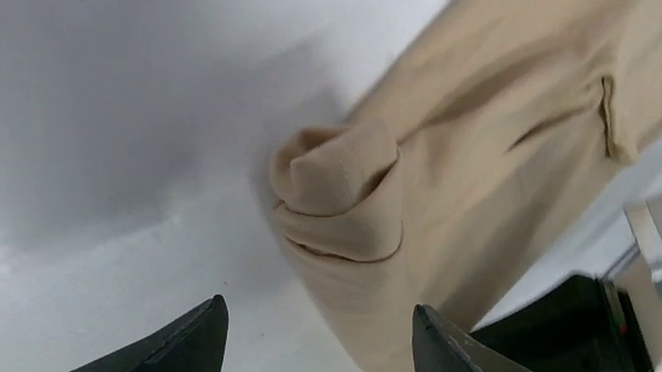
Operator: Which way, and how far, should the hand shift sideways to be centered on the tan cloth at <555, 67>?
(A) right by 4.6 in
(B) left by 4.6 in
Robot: A
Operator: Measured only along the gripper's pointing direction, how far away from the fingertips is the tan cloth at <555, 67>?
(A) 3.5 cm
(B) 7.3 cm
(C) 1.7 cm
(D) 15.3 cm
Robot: D
